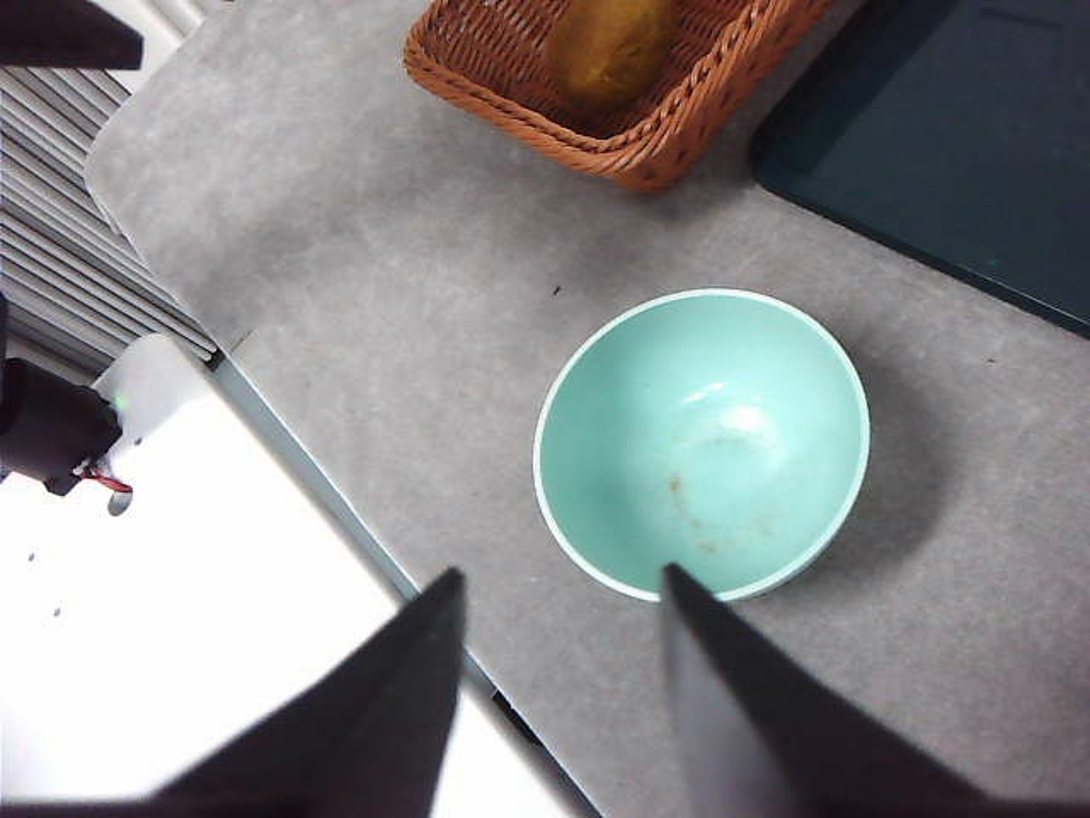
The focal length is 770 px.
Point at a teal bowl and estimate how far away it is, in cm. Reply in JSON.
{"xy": [702, 442], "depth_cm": 32.8}
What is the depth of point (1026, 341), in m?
0.293
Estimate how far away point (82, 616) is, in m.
0.427
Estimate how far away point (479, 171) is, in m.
0.451
